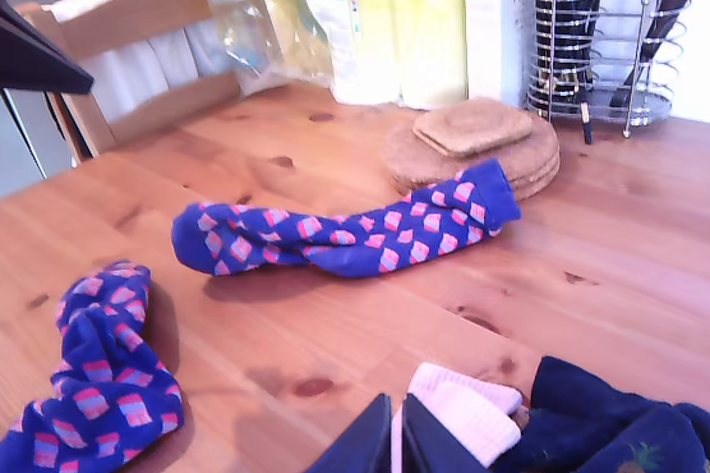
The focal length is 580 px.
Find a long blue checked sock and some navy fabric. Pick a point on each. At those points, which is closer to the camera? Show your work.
Long blue checked sock: at (220, 239), depth ≈ 48.4 cm
Navy fabric: at (612, 459), depth ≈ 28.4 cm
Depths: 28.4 < 48.4
Closer to the camera: navy fabric
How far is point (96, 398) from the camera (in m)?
0.352
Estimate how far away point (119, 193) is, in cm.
66.8
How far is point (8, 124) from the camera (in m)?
1.761
